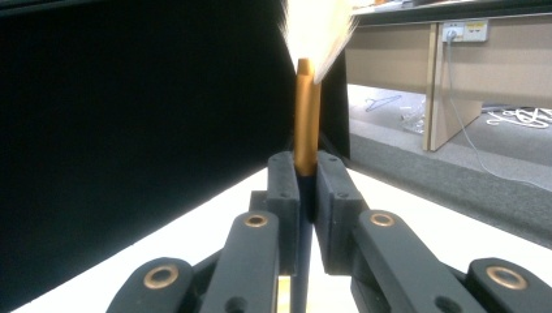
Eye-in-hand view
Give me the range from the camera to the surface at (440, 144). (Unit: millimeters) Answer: 1534 mm.
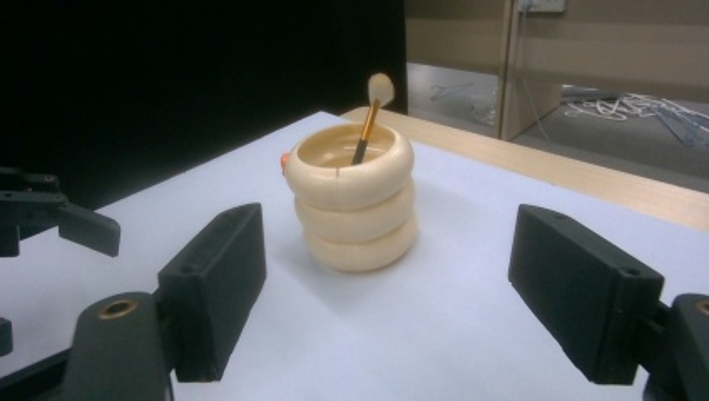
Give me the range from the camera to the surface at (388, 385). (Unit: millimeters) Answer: 224 mm.
